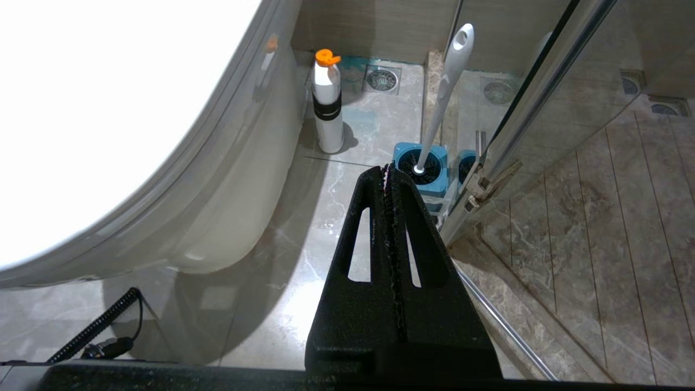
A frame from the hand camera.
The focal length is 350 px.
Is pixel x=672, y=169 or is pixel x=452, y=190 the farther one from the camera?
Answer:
Pixel x=672, y=169
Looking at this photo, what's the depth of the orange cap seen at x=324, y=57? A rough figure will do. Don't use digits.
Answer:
Sixty-one centimetres
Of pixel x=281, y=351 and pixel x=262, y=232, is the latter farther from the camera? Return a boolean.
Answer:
True
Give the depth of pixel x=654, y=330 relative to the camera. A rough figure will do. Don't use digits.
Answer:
Sixty-four centimetres
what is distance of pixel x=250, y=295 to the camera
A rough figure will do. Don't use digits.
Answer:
Sixty-nine centimetres
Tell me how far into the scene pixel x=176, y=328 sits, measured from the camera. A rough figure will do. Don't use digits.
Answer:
Sixty-seven centimetres
